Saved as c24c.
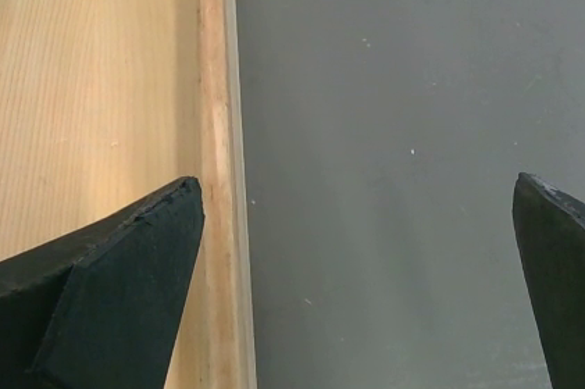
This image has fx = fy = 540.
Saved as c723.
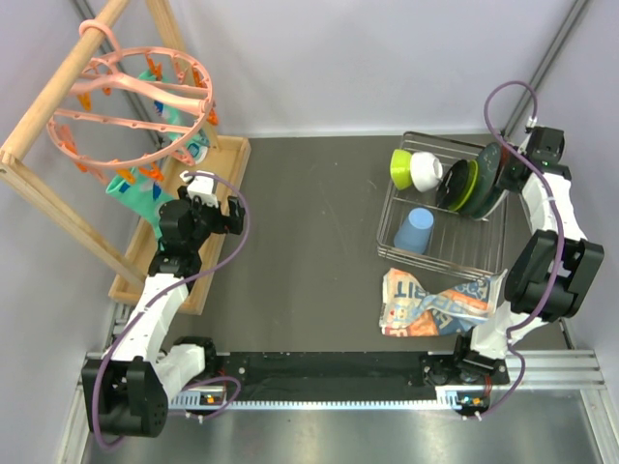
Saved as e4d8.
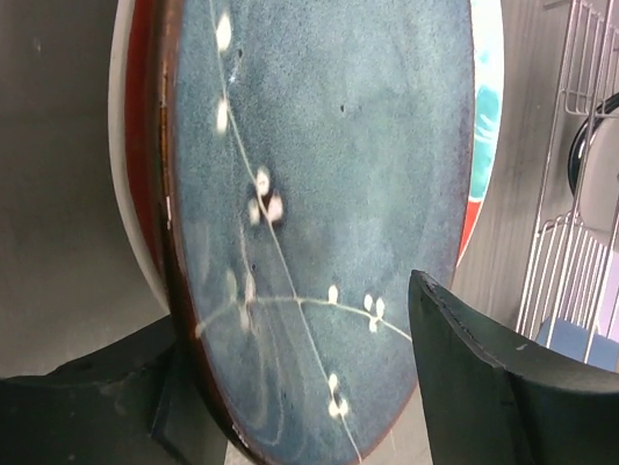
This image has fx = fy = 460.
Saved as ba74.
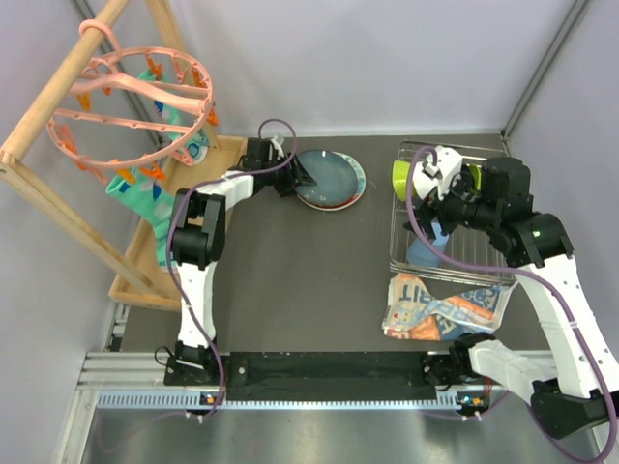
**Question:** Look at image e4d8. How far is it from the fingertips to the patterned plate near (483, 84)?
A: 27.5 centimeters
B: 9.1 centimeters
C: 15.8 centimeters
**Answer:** C: 15.8 centimeters

